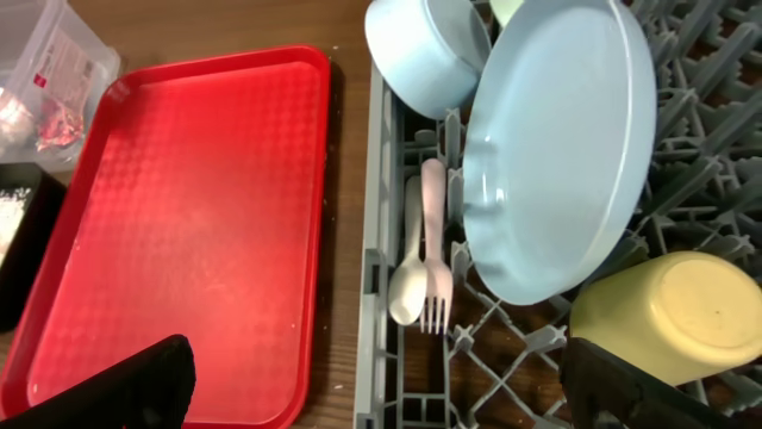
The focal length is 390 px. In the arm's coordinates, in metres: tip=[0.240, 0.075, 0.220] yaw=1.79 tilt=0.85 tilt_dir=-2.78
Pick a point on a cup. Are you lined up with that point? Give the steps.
Cup: at (679, 316)
Going straight down, the gripper lands at: (423, 372)
Gap right in the image ≈ 0.129 m
Gap up in the image ≈ 0.023 m
Image right, in the arm's axes = (cos(yaw), sin(yaw)) = (cos(1.79), sin(1.79)) = (-0.217, 0.976)
Image up, in the arm's axes = (-sin(yaw), cos(yaw)) = (-0.976, -0.217)
Move = gap right * image right + gap up * image up = 0.129 * (-0.217, 0.976) + 0.023 * (-0.976, -0.217) = (-0.050, 0.121) m
Target = tip + move = (0.240, 0.075) + (-0.050, 0.121) = (0.190, 0.196) m
Distance to move = sqrt((-0.050)^2 + 0.121^2) = 0.131 m
Lined up (within 0.02 m)? 0.131 >= 0.02, so no
